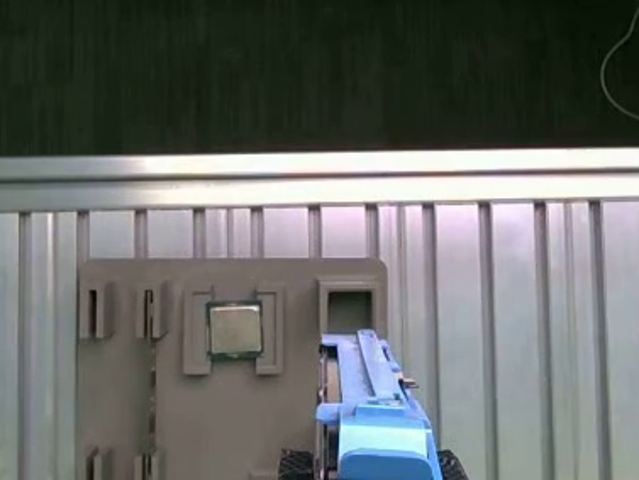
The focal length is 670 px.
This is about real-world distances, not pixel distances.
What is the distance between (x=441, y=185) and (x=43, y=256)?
10.99 inches

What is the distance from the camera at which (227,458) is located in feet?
1.502

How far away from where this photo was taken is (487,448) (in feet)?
1.551

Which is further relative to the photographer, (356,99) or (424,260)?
(356,99)

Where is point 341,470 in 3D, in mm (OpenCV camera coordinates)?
(4, 42, 127)

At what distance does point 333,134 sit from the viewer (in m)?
1.287

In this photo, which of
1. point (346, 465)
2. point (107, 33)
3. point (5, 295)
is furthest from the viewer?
point (107, 33)

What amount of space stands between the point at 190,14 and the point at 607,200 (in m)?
1.011

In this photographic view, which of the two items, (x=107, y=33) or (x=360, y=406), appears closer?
(x=360, y=406)

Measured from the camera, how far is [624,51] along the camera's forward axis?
1301mm

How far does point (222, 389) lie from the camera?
17.95 inches

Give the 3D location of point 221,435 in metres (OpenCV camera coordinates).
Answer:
(-0.065, 0.129, 0.457)

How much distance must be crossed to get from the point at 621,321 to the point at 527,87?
918 mm

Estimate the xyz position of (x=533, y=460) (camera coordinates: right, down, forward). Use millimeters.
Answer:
(149, 153, 474)

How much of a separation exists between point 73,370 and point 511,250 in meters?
0.312

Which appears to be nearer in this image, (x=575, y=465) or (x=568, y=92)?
(x=575, y=465)

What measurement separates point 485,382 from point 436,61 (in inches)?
36.96

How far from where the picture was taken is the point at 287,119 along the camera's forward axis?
1.284 metres

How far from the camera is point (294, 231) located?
46.7cm

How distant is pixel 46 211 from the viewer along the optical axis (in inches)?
18.25

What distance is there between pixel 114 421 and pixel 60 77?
0.993 m

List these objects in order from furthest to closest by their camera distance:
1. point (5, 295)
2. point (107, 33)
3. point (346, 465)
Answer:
1. point (107, 33)
2. point (5, 295)
3. point (346, 465)

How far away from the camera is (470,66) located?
129.1cm
